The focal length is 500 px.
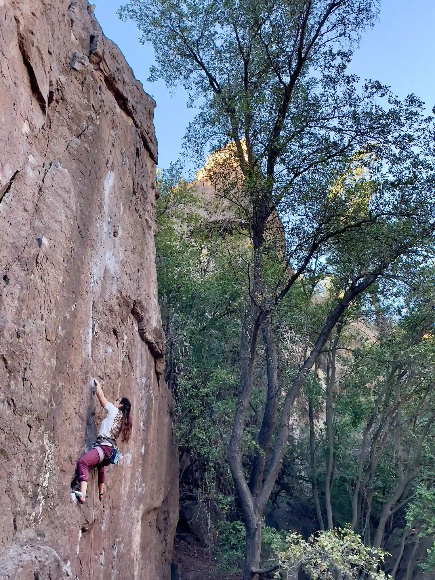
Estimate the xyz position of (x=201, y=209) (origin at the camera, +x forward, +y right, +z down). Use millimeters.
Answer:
(18297, -595, -2945)

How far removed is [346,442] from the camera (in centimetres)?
1419

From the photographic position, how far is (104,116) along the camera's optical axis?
25.3ft

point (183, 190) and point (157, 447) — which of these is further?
point (183, 190)

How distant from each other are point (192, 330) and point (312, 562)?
18.6ft

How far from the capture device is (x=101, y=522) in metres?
6.73

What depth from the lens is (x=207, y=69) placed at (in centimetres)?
1341

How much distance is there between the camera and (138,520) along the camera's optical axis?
8.17 meters

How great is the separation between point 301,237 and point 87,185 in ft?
19.9

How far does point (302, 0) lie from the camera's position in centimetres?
1130

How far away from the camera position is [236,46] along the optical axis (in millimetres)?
12836

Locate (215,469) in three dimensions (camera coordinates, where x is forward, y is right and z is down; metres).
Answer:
(11.24, -0.06, 4.05)

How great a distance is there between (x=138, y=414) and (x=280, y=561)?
127 inches

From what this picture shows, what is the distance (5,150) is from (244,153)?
8325mm

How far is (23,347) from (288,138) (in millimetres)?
8246

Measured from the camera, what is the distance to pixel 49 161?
6.30 meters

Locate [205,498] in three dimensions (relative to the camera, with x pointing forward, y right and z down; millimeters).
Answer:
(10969, -268, 4582)

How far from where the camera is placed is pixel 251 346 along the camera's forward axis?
33.5 ft

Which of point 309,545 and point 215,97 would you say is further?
point 215,97

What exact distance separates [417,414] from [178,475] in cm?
596

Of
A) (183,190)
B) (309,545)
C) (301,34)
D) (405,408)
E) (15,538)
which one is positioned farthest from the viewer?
(183,190)

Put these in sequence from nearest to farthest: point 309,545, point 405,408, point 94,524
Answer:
point 94,524
point 309,545
point 405,408

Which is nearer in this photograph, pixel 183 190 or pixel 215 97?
pixel 215 97
